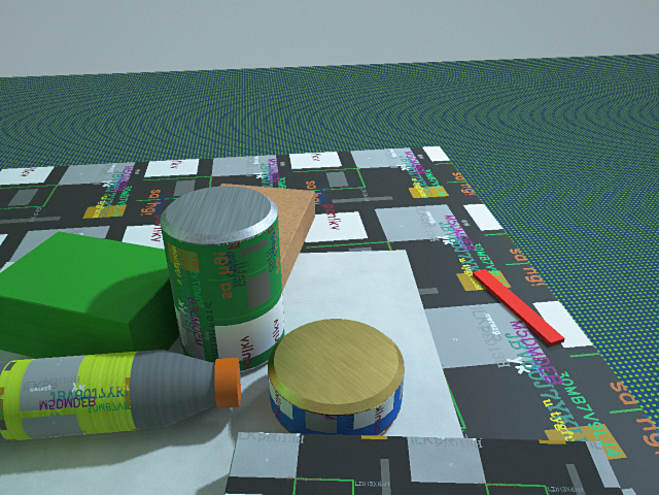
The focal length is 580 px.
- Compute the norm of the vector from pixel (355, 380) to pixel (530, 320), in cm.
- Approximately 17.0cm.
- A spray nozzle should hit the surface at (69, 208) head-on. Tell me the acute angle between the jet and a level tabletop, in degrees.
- Approximately 90 degrees.
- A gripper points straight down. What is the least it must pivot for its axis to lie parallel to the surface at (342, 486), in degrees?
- Approximately 90 degrees.
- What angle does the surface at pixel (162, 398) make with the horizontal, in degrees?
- Approximately 63 degrees.
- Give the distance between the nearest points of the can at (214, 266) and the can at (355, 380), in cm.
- Approximately 1.3cm.
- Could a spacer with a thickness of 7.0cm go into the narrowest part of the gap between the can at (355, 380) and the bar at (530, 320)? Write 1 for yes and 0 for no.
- 1
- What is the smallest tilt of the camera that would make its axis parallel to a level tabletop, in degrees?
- Approximately 31 degrees.
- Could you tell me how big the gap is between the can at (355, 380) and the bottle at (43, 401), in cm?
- Approximately 1.8cm.
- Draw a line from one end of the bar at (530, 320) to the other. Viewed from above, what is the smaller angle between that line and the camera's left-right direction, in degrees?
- Approximately 68 degrees.
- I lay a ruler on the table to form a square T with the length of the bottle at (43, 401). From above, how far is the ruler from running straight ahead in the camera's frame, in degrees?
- Approximately 6 degrees.
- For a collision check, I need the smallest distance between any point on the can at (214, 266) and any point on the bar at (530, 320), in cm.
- Approximately 17.3cm.
